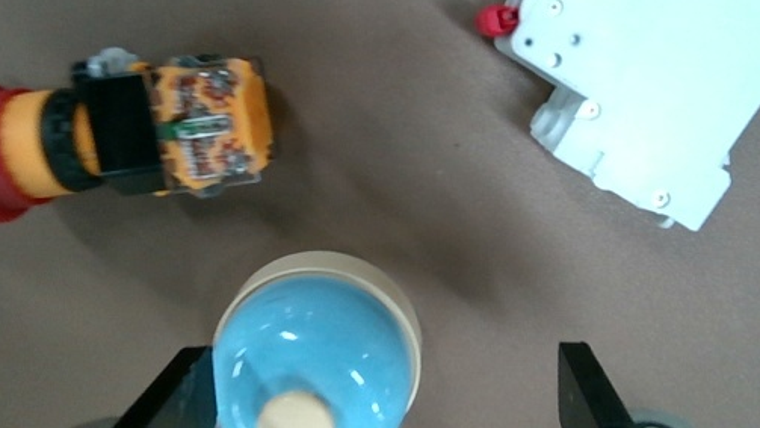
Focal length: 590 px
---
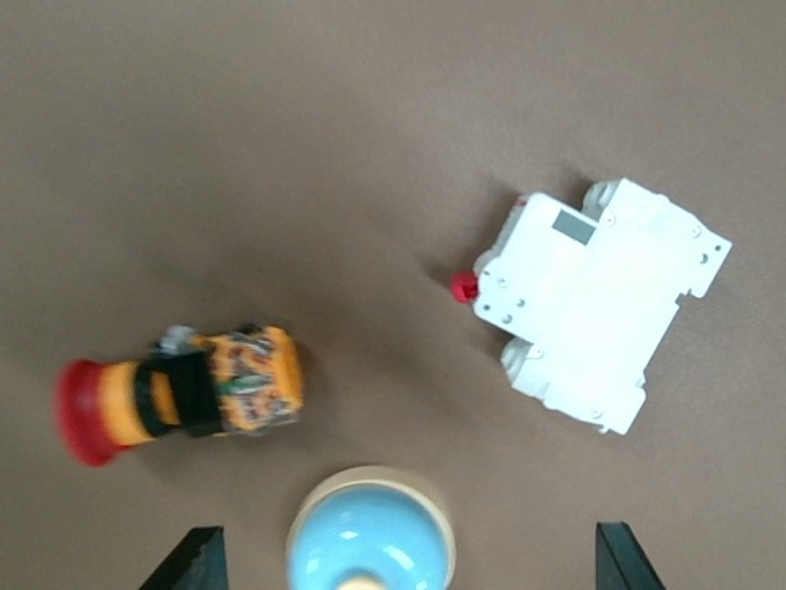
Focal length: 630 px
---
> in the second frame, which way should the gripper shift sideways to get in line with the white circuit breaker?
right
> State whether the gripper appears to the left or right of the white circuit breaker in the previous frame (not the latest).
left
